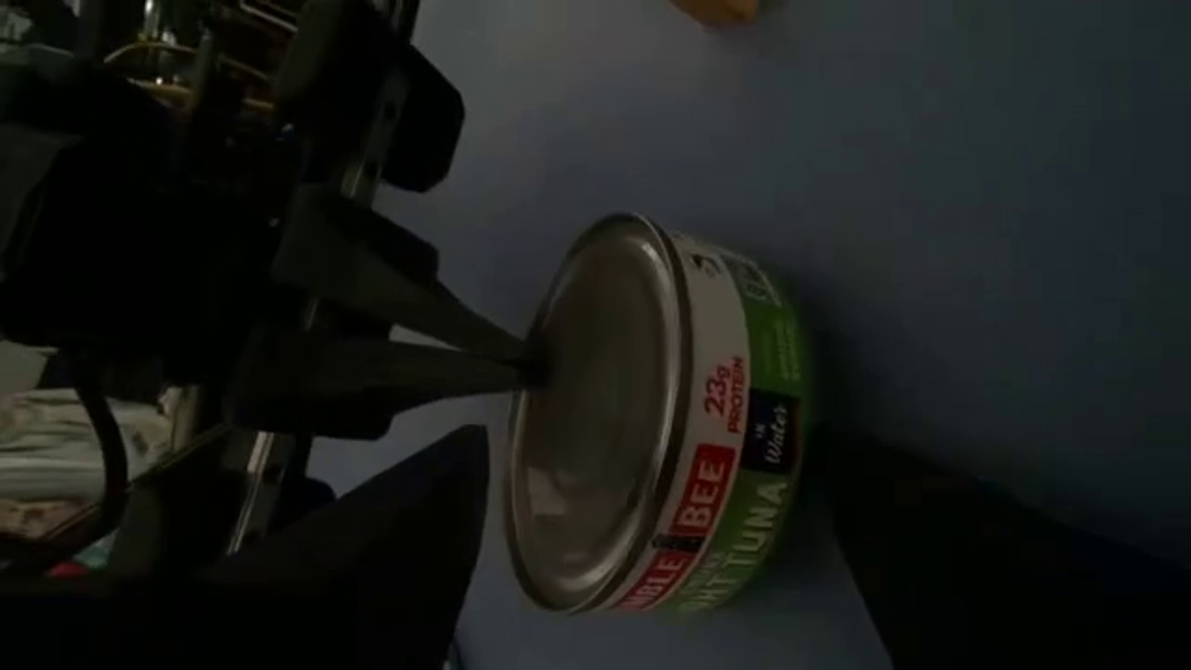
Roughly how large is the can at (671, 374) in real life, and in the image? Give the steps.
Physical size ≈ 7.7 cm
Edge pixels: (616, 608), (703, 242)
Apparent size = √((703 - 616)² + (608 - 242)²) = 376 px
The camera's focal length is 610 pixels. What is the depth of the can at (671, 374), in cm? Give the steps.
Depth = focal length · physical size / apparent size = 610 · 7.7 / 376 = 12.5 cm
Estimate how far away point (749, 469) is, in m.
0.12
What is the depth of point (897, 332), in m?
0.12
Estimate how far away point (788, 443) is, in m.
0.12
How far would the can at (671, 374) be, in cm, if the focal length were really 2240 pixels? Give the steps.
Depth = focal length · physical size / apparent size = 2240 · 7.7 / 376 = 45.9 cm
